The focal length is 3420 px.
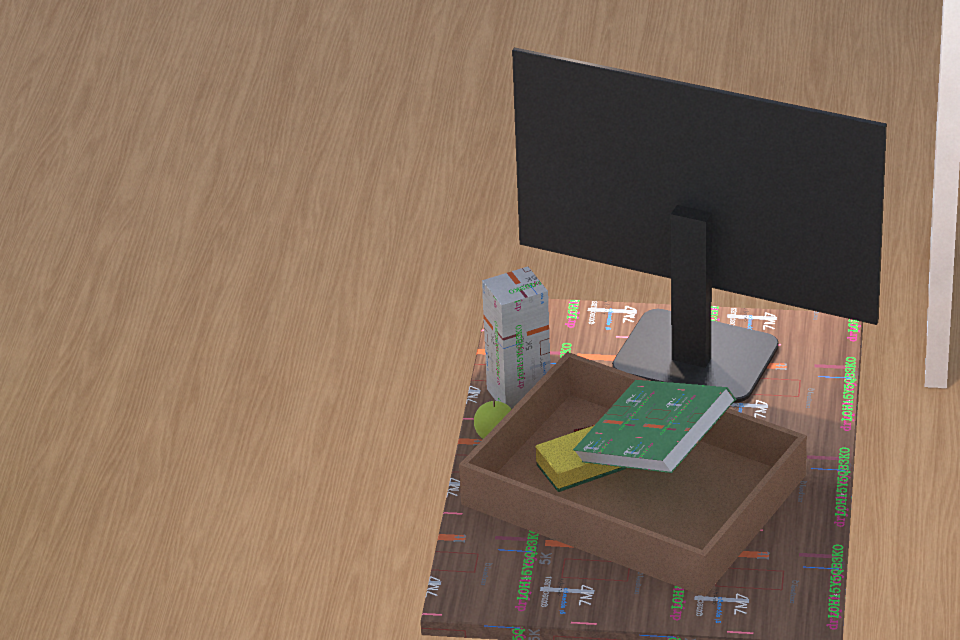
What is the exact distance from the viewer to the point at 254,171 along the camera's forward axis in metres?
7.148

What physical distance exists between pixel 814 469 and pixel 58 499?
6.121 ft

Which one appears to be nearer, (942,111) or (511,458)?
(511,458)

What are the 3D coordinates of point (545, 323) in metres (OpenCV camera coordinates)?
(0.096, 0.005, 5.017)

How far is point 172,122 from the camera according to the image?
7305 millimetres

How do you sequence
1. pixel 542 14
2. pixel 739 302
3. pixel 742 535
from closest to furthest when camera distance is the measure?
pixel 742 535 < pixel 739 302 < pixel 542 14

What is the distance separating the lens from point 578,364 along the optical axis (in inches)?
199.46

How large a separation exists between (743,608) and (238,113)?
286.7 cm

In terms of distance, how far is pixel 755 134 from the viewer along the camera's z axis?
16.014ft

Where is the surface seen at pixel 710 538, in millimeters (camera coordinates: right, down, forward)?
(326, 309, 4842)

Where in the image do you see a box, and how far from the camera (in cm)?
[515,334], 500.4 cm

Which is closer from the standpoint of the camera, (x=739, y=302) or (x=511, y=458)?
(x=511, y=458)

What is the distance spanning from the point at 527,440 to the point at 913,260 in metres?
1.974

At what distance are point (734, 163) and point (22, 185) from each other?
2.577 m

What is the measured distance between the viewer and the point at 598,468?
4943 millimetres

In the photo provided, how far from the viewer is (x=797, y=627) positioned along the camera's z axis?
15.395 feet

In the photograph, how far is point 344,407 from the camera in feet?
21.360

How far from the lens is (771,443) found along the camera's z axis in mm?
4936

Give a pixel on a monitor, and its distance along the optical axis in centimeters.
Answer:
(699,205), 499.8 centimeters
